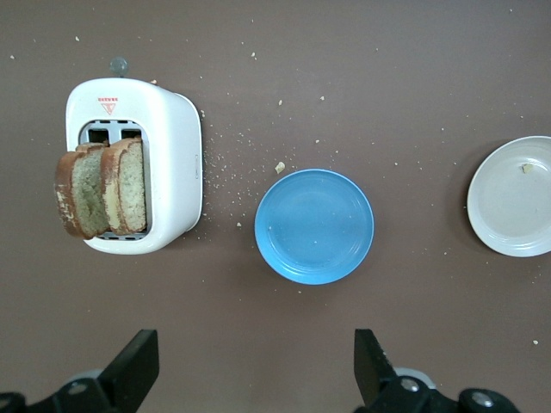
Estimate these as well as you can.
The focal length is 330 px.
Q: Is it the white toaster or the slice that is closer to the gripper's fingertips?
A) the slice B) the white toaster
A: A
Q: The blue plate at column 314, row 215 is where the slice has to end up. Which way does it move, left or right?
A) left B) right
A: B
Q: Moving the slice so it sits at the blue plate at column 314, row 215: farther from the camera, or closer to the camera?
A) closer B) farther
A: B
Q: In the image, does the white toaster appear up or down from the blue plate at column 314, row 215?
A) up B) down
A: A
